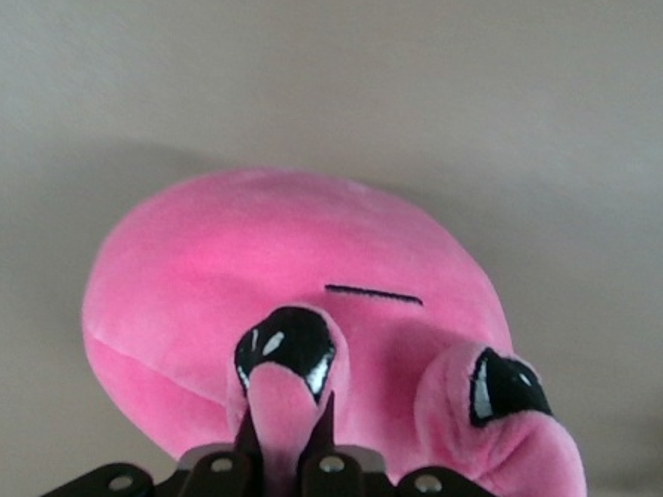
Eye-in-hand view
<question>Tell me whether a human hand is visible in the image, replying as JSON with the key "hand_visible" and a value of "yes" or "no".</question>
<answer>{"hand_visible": "no"}</answer>
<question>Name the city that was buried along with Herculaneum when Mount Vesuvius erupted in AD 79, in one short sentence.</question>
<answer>The city was Pompeii.</answer>
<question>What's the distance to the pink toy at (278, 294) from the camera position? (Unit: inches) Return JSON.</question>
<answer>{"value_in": 8.2}</answer>
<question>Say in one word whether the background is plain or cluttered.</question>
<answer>Plain</answer>
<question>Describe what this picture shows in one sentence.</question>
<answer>A pink plush toy with black-and-white embroidered eyes lies against a plain greyish-beige surface, with dark gripper fingers at the bottom edge pinching one of its protruding eyes.</answer>
